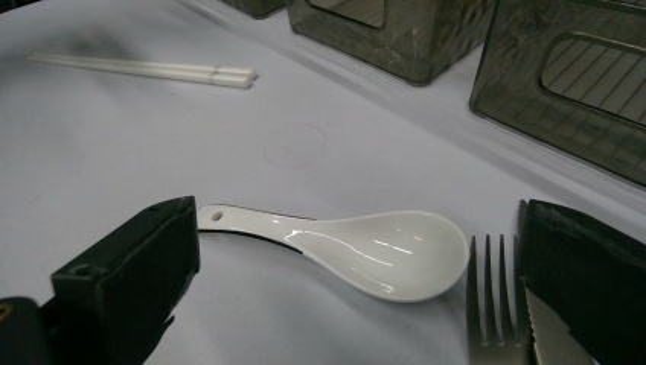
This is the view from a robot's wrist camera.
Estimate the distance between the camera and pixel (101, 216). I need it in m. Number only. -> 0.191
Checking: how far is the spoon at (358, 247) from my camera right now? I need it in m. Number only. -> 0.152
What's the depth to pixel (119, 28)? I need it in m. Number only. -> 0.351
What distance is there between pixel (559, 260) and the spoon at (358, 247)? I need it in m. Number only. -> 0.085
Estimate the camera's range to pixel (241, 199). I need it in m. Number only. -> 0.185
Give me the range from the camera to pixel (559, 260). I need it in m. Number only. -> 0.077
